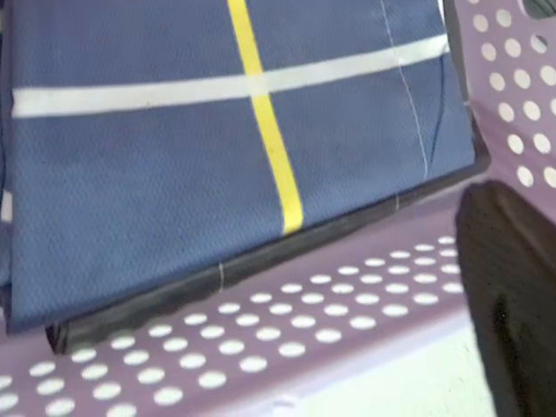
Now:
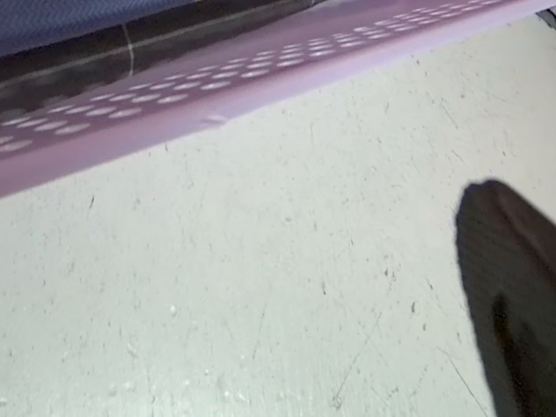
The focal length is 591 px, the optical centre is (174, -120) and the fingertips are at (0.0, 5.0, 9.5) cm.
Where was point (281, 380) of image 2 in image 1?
out of view
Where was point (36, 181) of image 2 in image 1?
out of view
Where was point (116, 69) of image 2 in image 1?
[209, 287]
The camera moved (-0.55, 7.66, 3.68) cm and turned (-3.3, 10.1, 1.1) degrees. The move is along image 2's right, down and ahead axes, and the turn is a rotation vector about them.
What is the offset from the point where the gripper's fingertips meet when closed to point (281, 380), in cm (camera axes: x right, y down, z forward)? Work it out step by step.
Same point in image 1: out of view, so can't triangulate
Depth: about 22.2 cm
Right of the camera: about 4.0 cm
Down from the camera: about 17.6 cm
Offset = (right, down, depth) - fingertips = (4.0, 17.6, 22.2) - (0.0, 5.0, 9.5) = (4.0, 12.6, 12.7) cm
Would closing now pinch that exact spot? no
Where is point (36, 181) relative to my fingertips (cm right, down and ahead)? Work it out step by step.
Same point in image 1: out of view, so can't triangulate
Depth: about 12.4 cm
Right of the camera: about -2.9 cm
Down from the camera: about 5.9 cm
Offset = (right, down, depth) - fingertips = (-2.9, 5.9, 12.4) - (0.0, 5.0, 9.5) = (-2.9, 0.9, 2.9) cm
Would closing now pinch that exact spot? no
